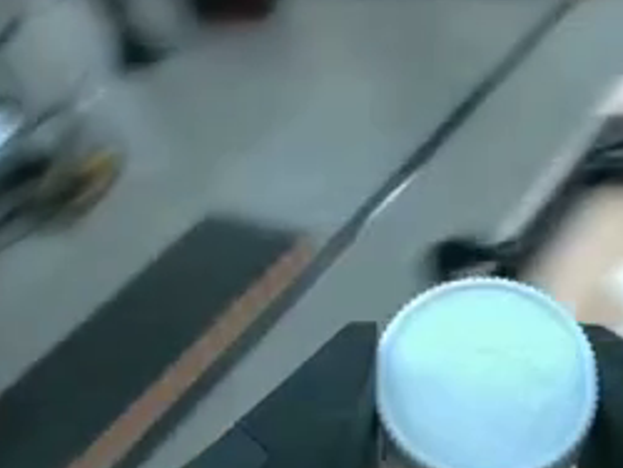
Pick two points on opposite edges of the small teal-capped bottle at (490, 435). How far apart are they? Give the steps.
Actual size ≈ 2.2 cm
Endpoints: (382, 435), (584, 435)
Size in pixels = 584 − 382 = 202 px
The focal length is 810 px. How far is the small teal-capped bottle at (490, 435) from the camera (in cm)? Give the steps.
Depth = focal length × actual size / size in pixels = 810 × 2.2 / 202 = 8.8 cm
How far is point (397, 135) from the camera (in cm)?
240.4
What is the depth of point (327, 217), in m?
2.180
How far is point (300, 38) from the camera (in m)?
3.224
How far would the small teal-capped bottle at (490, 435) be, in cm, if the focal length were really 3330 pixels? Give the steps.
Depth = focal length × actual size / size in pixels = 3330 × 2.2 / 202 = 36.3 cm
